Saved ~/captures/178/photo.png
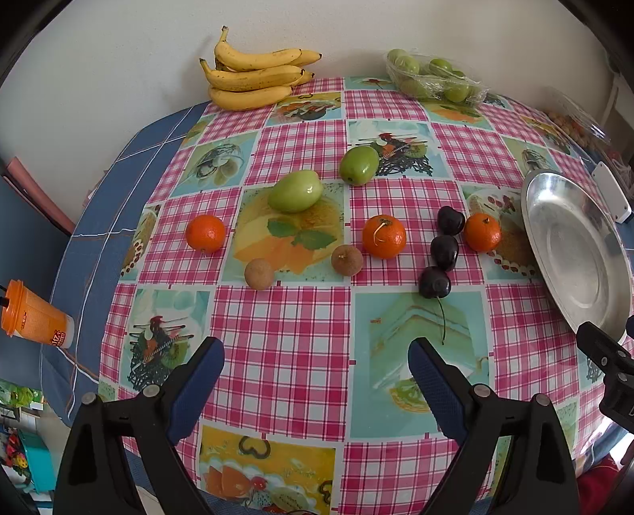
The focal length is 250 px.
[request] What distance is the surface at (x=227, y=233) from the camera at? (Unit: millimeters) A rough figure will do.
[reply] Roughly 247 mm.
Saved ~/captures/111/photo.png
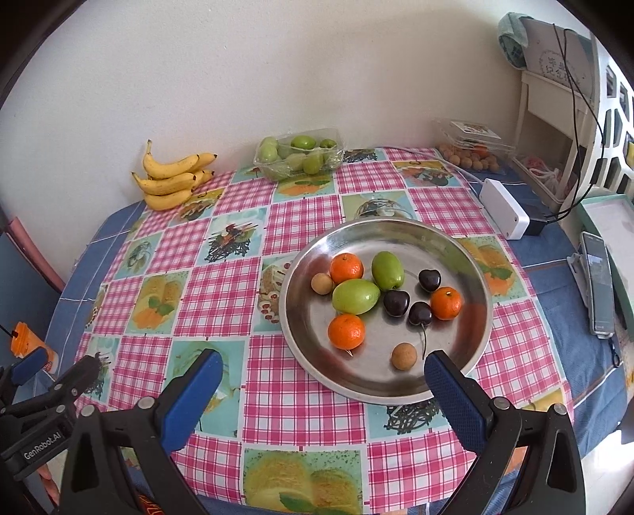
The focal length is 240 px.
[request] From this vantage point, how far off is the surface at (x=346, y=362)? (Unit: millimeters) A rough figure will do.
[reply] Around 241 mm.
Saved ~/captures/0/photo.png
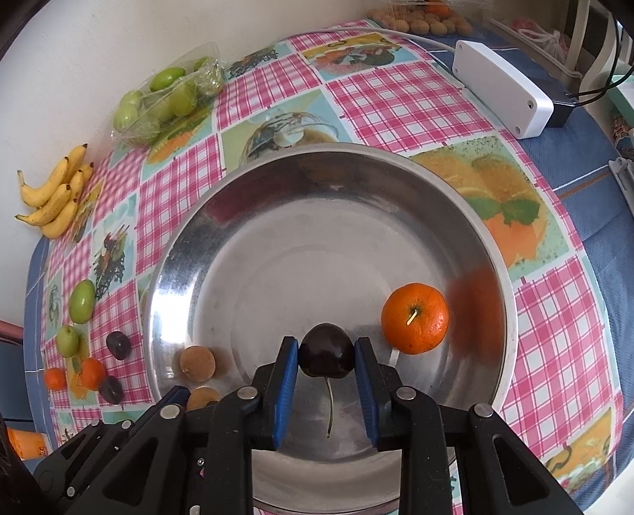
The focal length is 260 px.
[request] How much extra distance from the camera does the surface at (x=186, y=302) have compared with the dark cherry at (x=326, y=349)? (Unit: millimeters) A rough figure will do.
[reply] I'd say 66 mm.
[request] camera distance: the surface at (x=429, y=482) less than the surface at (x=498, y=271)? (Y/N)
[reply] Y.
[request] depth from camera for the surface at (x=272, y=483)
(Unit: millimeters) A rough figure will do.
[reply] Roughly 113 mm.
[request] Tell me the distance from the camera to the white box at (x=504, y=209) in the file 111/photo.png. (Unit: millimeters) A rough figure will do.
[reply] Roughly 297 mm.
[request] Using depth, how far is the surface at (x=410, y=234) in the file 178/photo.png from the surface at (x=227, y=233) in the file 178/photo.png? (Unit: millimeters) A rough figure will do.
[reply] Roughly 184 mm.
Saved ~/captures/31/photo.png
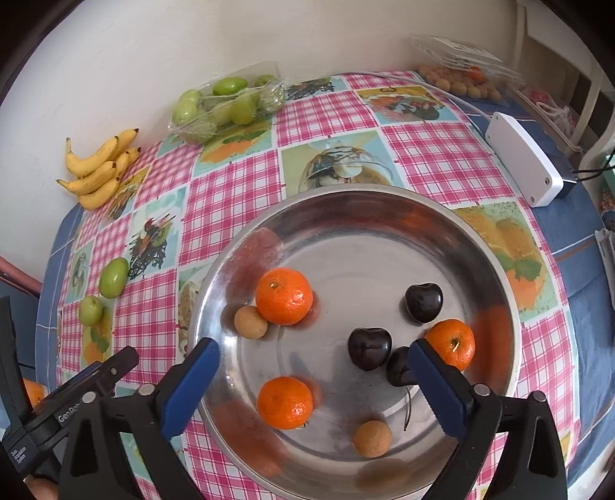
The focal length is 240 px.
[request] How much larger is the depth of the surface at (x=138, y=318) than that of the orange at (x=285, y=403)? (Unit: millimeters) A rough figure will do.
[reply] Close to 85 mm.
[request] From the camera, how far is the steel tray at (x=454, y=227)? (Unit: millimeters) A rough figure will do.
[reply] It's 146 mm away.
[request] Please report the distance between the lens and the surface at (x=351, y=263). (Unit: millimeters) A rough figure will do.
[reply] Looks like 183 mm.
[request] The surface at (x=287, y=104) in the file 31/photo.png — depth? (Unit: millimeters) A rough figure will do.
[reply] About 301 mm from the camera.
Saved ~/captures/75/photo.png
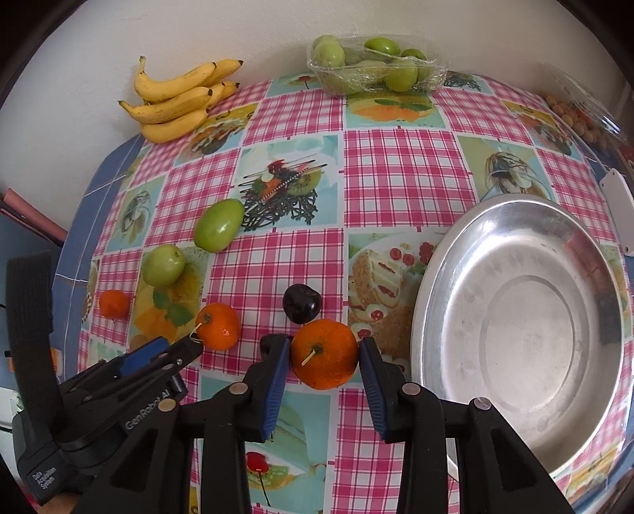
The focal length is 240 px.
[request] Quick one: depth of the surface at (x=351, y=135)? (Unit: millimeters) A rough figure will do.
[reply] Estimated at 228 mm.
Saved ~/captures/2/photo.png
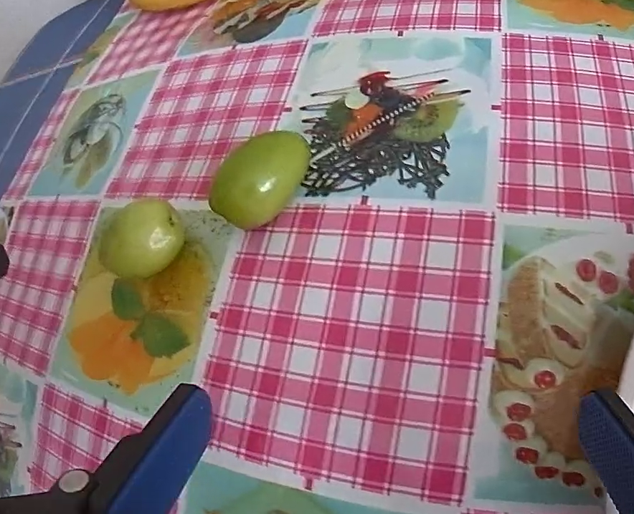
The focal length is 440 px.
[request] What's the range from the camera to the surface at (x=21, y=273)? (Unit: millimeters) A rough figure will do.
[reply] Maybe 288 mm.
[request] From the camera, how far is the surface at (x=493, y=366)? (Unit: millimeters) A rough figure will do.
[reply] Depth: 158 mm.
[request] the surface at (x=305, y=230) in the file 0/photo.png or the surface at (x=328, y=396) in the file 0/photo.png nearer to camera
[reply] Closer: the surface at (x=328, y=396) in the file 0/photo.png
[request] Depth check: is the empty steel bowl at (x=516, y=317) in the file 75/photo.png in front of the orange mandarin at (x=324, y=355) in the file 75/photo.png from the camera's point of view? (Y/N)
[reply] N.
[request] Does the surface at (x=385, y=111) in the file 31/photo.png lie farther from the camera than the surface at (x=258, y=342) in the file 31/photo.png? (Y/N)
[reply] Y.
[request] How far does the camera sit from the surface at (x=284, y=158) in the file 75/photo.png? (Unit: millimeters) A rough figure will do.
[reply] Close to 236 mm.
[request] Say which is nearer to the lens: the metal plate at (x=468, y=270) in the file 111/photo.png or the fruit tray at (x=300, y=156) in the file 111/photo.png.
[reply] The metal plate is in front.
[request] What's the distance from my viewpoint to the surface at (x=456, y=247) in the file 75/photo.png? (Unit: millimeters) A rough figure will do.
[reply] 147 mm from the camera.
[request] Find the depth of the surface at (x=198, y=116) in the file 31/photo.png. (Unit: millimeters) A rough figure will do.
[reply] It's roughly 269 mm from the lens.
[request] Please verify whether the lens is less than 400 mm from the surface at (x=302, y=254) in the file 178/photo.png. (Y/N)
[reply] Y.
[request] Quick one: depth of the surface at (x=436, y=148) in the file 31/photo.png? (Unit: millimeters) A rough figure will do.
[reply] Estimated at 210 mm.
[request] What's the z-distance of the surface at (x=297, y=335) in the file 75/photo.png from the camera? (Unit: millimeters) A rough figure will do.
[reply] About 129 mm.
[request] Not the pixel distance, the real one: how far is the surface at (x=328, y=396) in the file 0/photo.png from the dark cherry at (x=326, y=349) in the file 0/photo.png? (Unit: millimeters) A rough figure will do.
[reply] Roughly 52 mm in a straight line.
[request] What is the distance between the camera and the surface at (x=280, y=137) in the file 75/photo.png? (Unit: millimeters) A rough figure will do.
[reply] Its depth is about 247 mm.
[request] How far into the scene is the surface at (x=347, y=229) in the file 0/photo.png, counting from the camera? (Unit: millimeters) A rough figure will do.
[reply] Approximately 171 mm.
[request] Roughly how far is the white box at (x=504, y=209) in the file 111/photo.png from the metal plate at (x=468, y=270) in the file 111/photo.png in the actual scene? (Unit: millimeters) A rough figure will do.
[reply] ~162 mm
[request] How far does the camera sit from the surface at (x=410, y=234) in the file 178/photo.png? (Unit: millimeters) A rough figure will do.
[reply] Maybe 217 mm.
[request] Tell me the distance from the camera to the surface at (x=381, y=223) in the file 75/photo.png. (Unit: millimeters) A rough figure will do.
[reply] Depth: 192 mm.
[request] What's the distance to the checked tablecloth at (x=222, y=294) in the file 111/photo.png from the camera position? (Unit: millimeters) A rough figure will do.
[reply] Around 320 mm.
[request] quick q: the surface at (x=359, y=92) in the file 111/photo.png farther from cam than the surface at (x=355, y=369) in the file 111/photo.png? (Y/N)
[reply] Y.
